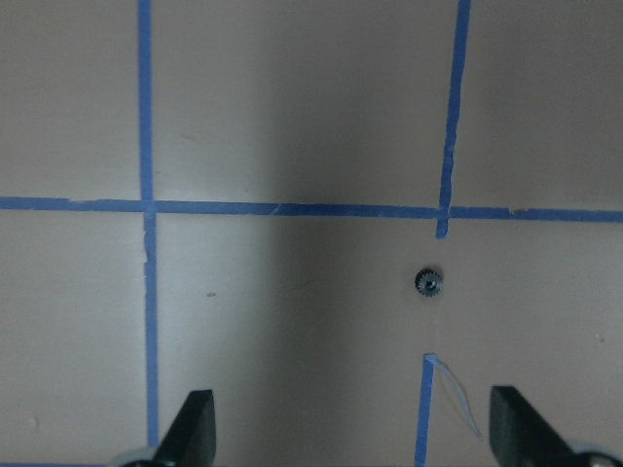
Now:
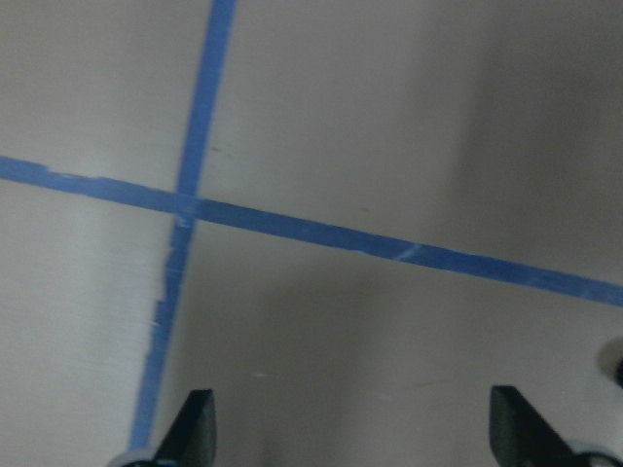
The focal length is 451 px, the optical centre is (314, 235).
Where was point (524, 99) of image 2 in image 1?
[376, 117]
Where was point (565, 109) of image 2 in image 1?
[399, 117]
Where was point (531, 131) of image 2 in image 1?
[384, 133]
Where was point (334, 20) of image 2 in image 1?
[269, 99]
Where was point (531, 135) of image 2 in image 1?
[385, 135]
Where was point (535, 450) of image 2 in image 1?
on the gripper
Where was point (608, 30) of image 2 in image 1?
[413, 72]
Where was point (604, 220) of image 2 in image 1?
[436, 171]
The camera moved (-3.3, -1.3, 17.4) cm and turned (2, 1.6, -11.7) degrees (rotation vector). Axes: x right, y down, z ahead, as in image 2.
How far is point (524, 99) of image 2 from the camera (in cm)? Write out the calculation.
Same point in image 1: (376, 117)
Lens distortion: small
Corrected for the turn = (376, 117) rotated by (-2, -1.6, 11.7) degrees = (384, 148)
Disparity in x = 384 - 524 = -140 px
Pixels from centre = 384 - 314 = 70 px
Depth = (focal length * move right - pixels from centre * move ahead) / disparity = (451 * (-3.3) - 70 * 17.4) / (-140) = (-1488.3 - 1218) / (-140) = -2706.3 / (-140) = 19.3 cm
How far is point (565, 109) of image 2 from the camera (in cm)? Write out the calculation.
Same point in image 1: (399, 117)
Lens distortion: small
Corrected for the turn = (399, 117) rotated by (-2, -1.6, 11.7) degrees = (406, 152)
Disparity in x = 406 - 565 = -159 px
Pixels from centre = 406 - 314 = 92 px
Depth = (focal length * move right - pixels from centre * move ahead) / disparity = (451 * (-3.3) - 92 * 17.4) / (-159) = (-1488.3 - 1600.8) / (-159) = -3089.1 / (-159) = 19.4 cm
